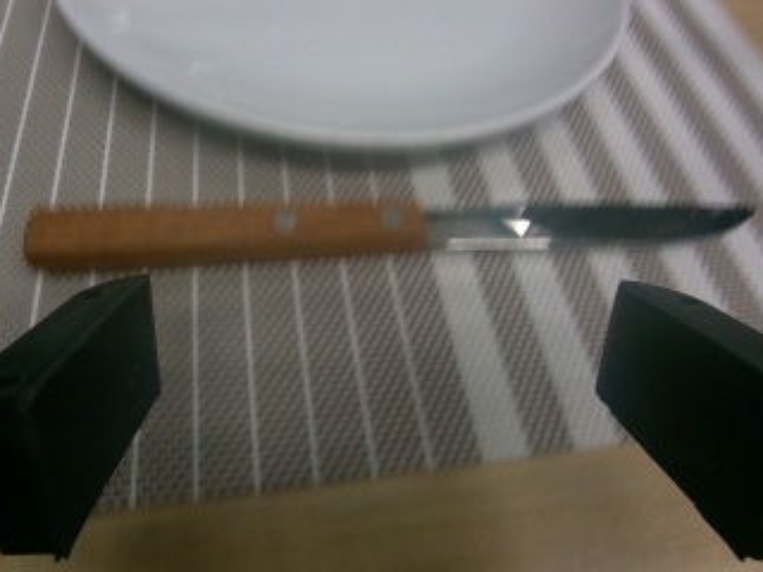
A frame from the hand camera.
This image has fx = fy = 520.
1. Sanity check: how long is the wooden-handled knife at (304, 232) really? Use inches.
around 8.0 in
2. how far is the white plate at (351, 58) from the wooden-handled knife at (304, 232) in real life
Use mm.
around 81 mm
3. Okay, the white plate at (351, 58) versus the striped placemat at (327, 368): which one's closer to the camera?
the striped placemat
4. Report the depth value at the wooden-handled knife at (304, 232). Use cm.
around 13.1 cm
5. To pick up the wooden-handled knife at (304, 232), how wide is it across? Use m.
around 0.013 m
